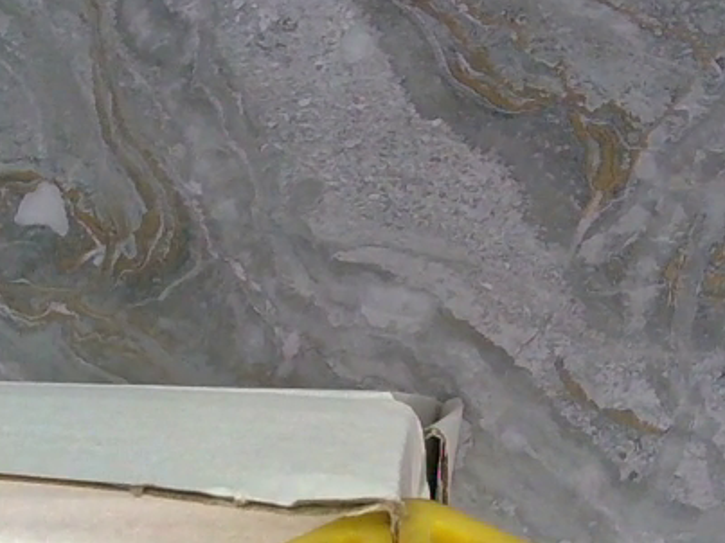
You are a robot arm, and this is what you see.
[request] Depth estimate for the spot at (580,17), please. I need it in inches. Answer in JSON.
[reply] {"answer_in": 9.3}
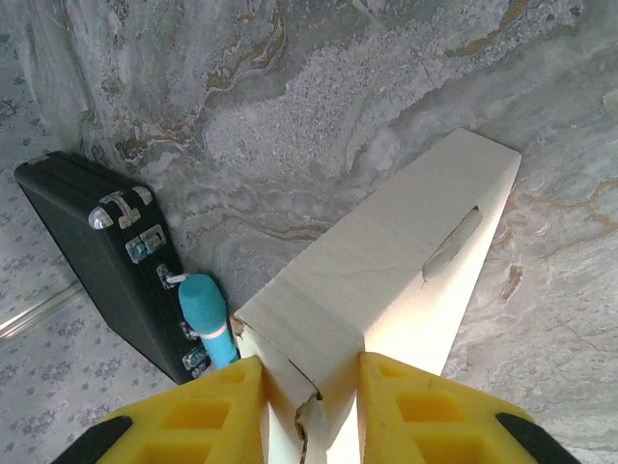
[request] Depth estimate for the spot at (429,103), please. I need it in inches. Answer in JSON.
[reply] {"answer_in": 6.5}
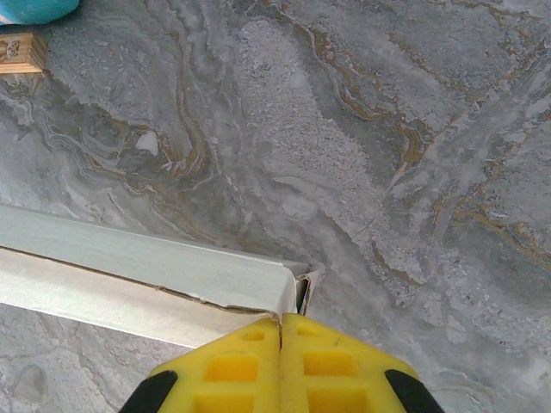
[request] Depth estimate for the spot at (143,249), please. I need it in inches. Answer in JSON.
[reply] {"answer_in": 4.3}
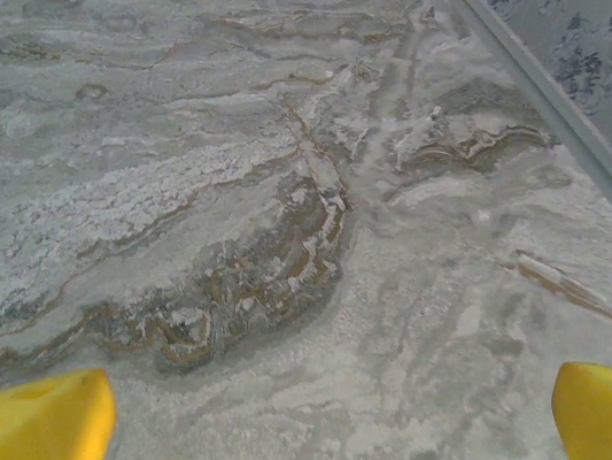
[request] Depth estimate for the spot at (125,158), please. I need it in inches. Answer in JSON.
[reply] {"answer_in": 8.3}
